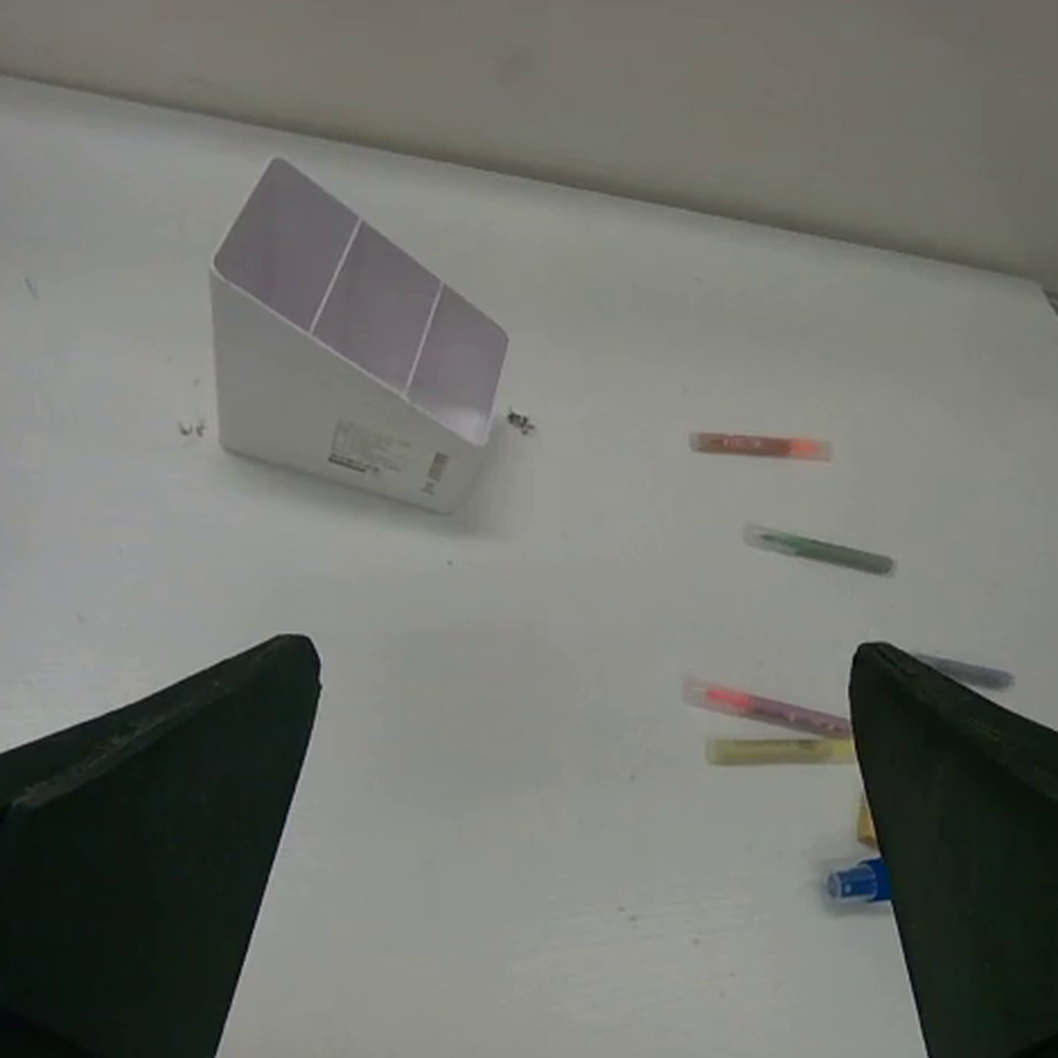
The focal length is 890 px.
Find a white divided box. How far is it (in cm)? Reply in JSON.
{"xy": [357, 371], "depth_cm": 43.0}
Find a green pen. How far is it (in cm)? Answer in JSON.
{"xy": [759, 535], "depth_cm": 60.5}
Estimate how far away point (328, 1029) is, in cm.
37.2
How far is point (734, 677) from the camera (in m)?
0.537
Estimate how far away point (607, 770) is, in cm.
47.7
